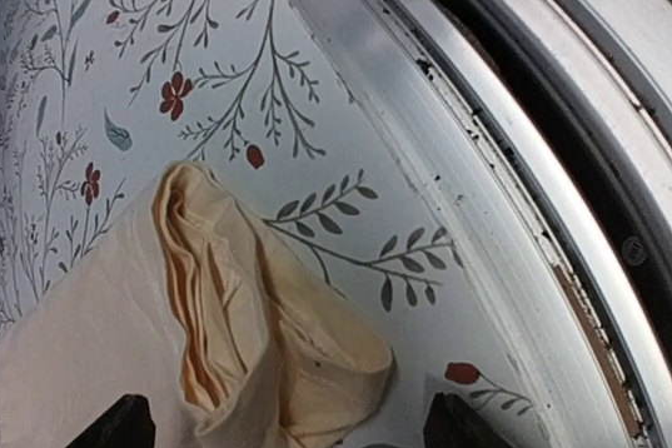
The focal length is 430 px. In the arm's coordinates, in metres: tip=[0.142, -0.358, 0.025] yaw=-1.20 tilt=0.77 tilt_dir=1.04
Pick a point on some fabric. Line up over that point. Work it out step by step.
Fabric: at (190, 304)
Spot straight below the gripper: (318, 403)
Error right in the picture ~ -0.035 m
Error up in the picture ~ 0.026 m
Picture right, in the arm's axes = (cos(yaw), sin(yaw)) = (cos(-1.20), sin(-1.20)) = (0.362, -0.932)
Picture up, in the arm's axes = (-sin(yaw), cos(yaw)) = (0.932, 0.362)
Move = error right * picture right + error up * picture up = -0.035 * (0.362, -0.932) + 0.026 * (0.932, 0.362) = (0.012, 0.042) m
New position = tip + move = (0.142, -0.358) + (0.012, 0.042) = (0.154, -0.316) m
Distance to move = sqrt(0.012**2 + 0.042**2) = 0.044 m
Lined up before the move (within 0.02 m)? 0.044 >= 0.02, so no
